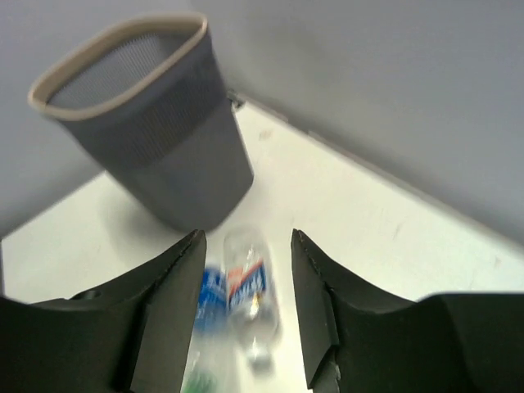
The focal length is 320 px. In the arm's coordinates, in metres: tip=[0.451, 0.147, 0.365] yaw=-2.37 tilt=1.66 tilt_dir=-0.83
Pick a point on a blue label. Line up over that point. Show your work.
Blue label: pixel (250, 284)
Spot straight below the gripper: below the picture
Offset right in the picture: about -0.078 m
Offset up in the picture: about 0.139 m
Picture right, in the arm's axes = (cos(yaw), sin(yaw)) = (cos(-2.37), sin(-2.37)) = (-0.717, -0.697)
Picture up, in the arm's axes = (-sin(yaw), cos(yaw)) = (0.697, -0.717)
Move = offset right * picture right + offset up * picture up = -0.078 * (-0.717, -0.697) + 0.139 * (0.697, -0.717) = (0.153, -0.045) m
New position = tip + move = (0.451, 0.147) + (0.153, -0.045) = (0.604, 0.102) m
Distance to move = sqrt(0.153^2 + (-0.045)^2) = 0.159 m
Already lined up (within 0.02 m)? 0.159 >= 0.02, so no
